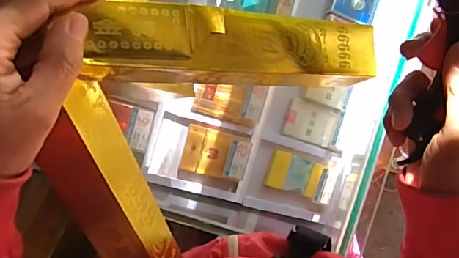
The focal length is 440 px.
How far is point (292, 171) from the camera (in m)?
0.660
